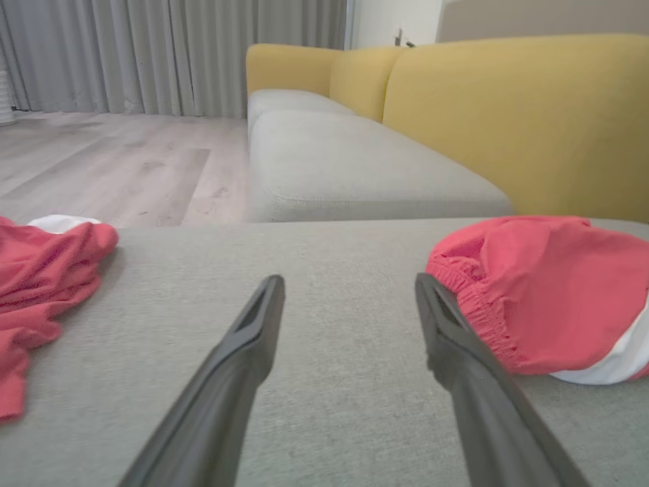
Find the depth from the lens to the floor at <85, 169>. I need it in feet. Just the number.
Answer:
5.6
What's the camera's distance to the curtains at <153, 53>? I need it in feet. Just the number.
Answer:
10.1
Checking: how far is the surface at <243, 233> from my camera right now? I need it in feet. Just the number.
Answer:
1.2
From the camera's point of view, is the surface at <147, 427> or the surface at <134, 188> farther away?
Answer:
surface at <134, 188>
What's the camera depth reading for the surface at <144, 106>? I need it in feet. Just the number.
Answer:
10.7
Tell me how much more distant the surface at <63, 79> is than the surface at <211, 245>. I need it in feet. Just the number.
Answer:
8.8
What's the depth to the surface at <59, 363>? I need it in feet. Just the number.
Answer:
0.7
